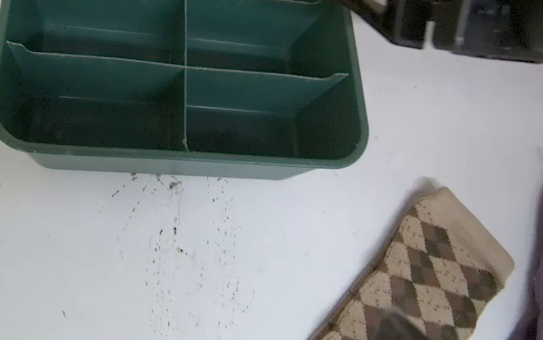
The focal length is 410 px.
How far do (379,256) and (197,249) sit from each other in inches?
5.83

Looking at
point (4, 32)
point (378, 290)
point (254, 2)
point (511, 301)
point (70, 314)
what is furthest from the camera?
point (511, 301)

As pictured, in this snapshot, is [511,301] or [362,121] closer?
[362,121]

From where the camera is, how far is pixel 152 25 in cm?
30.8

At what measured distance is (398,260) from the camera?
0.357 metres

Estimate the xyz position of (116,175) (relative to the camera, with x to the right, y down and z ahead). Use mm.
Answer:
(-117, 4, 293)

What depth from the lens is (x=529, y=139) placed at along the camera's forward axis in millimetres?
456

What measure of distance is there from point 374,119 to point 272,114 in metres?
0.099

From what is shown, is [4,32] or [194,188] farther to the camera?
[194,188]

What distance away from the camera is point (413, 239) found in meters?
0.369

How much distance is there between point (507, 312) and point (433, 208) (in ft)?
0.315

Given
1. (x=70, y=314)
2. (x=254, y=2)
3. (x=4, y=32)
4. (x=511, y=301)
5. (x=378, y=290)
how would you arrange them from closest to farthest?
(x=4, y=32) → (x=70, y=314) → (x=254, y=2) → (x=378, y=290) → (x=511, y=301)

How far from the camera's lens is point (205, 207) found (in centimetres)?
31.5

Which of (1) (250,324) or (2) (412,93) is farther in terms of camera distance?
(2) (412,93)

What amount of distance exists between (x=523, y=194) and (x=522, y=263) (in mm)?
58

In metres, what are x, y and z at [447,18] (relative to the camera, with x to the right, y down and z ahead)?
(0.071, -0.061, 0.186)

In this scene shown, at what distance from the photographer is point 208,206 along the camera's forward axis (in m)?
0.316

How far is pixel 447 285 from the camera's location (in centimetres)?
37.1

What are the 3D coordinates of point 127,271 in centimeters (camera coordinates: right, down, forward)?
(-10.3, 6.6, 28.4)

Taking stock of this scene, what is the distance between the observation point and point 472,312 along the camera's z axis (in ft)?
1.226

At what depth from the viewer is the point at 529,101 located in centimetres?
46.9

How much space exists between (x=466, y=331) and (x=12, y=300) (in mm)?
331

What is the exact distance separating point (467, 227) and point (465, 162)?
0.215 ft
